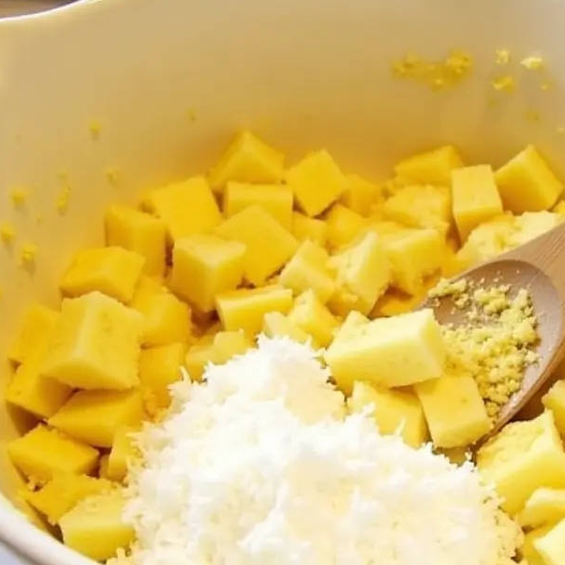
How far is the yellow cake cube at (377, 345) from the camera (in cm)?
30.9
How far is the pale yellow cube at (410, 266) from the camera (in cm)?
35.4
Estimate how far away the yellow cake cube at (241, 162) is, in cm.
36.9
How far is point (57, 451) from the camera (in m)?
0.298
